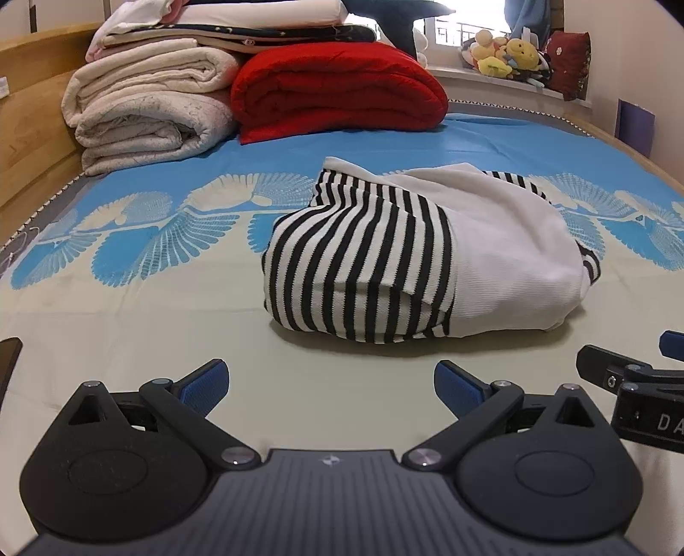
Q1. Taking depth into account, what's the distance between pixel column 322, row 433 and pixel column 86, row 326? Use a full sentence.
A1. A straight line from pixel column 322, row 433 to pixel column 86, row 326 would be 13.0 in long.

Q2. Taking depth into account, what's the distance between pixel column 249, row 87 and pixel column 457, row 286? Use a full sentence.
A2. A straight line from pixel column 249, row 87 to pixel column 457, row 286 would be 29.7 in long.

Q3. Taking depth into account, what's the distance between pixel column 107, row 65 and pixel column 509, row 481? Use a full sentence.
A3. A straight line from pixel column 107, row 65 to pixel column 509, row 481 would be 45.8 in long.

Q4. depth check: pixel column 107, row 65 beyond pixel column 86, row 326? (yes/no)
A4. yes

Q5. What depth would a depth sensor at the camera report for pixel column 322, row 433? Use a full sentence.
A5. The distance between the lens and pixel column 322, row 433 is 8.6 in.

